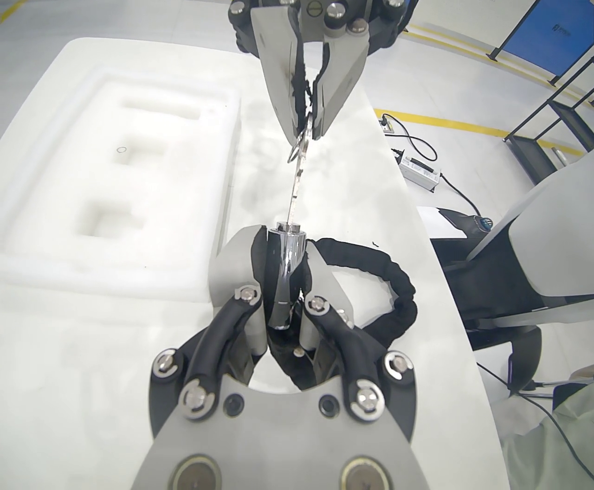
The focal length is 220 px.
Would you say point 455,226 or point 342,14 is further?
point 455,226

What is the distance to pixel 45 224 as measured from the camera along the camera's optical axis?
0.610 ft

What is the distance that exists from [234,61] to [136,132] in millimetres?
297

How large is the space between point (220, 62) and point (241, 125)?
175 mm

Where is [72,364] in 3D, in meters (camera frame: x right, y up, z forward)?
(-0.183, -0.100, 0.177)

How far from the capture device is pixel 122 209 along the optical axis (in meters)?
0.22

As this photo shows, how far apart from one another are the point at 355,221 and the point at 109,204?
11.58 inches

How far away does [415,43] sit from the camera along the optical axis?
2219 mm

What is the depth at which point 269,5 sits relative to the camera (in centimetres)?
9.6

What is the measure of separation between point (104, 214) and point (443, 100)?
250.0 cm

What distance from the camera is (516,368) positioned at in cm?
52.1

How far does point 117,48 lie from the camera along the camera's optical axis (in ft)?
1.19

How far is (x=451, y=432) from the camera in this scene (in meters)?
0.22

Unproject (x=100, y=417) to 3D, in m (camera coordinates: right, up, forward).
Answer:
(-0.150, -0.138, 0.166)

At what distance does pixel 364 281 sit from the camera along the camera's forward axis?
27.5 cm

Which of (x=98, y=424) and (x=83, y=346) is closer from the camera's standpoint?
(x=98, y=424)

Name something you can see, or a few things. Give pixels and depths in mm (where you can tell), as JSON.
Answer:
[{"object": "black cable", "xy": [398, 292]}, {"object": "key", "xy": [295, 184]}, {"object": "lock", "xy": [286, 265], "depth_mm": 106}, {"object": "tabletop", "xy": [116, 370], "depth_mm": 184}]
